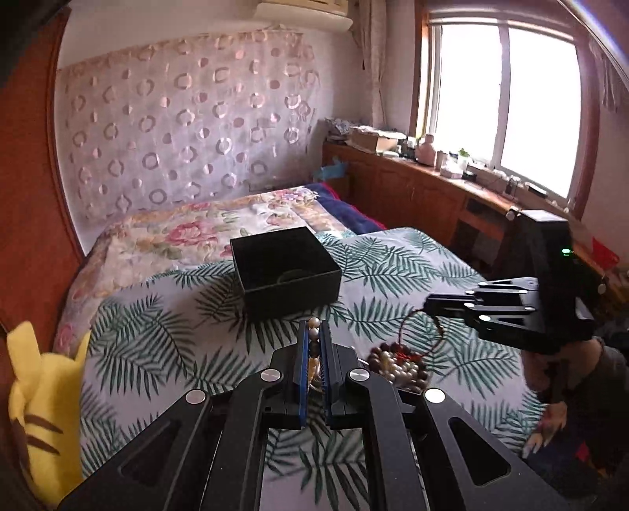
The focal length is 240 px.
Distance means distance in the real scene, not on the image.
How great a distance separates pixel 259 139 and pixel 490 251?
2.079m

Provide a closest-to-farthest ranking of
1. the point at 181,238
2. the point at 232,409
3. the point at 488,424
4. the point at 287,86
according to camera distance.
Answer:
the point at 232,409
the point at 488,424
the point at 181,238
the point at 287,86

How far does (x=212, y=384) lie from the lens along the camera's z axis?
0.225 meters

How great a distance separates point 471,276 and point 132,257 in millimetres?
1183

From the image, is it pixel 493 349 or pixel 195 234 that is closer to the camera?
pixel 493 349

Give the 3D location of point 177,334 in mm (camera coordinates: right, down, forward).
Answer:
(-180, 88, 273)

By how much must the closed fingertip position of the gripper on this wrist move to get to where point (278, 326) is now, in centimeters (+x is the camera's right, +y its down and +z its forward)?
(-4.6, 4.1, 16.9)

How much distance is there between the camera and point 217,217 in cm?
121.0

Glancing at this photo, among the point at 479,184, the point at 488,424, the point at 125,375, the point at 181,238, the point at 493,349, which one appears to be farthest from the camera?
the point at 479,184

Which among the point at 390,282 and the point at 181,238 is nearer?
the point at 390,282

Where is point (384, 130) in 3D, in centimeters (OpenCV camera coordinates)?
(64.8, -126.1, 190.0)

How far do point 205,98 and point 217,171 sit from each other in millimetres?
683

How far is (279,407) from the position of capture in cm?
6.8

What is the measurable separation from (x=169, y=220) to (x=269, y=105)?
4.411 feet

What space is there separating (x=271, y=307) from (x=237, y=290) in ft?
0.278

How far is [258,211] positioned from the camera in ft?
4.181

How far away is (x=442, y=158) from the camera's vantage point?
1404mm

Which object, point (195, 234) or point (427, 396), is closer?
point (427, 396)

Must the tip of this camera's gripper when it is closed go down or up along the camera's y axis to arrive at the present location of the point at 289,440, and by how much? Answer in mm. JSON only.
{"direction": "down", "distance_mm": 128}

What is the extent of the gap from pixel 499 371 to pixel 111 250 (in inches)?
53.04

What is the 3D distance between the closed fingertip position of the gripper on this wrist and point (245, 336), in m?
0.182

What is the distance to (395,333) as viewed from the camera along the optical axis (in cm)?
29.7

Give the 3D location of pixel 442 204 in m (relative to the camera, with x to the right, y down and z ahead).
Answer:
(0.790, -0.384, 1.300)

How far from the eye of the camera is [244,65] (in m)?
1.410

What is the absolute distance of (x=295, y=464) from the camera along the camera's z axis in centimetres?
16.4

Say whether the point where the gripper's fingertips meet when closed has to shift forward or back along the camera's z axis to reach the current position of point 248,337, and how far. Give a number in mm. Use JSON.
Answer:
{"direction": "forward", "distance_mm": 151}

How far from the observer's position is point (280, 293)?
0.938ft
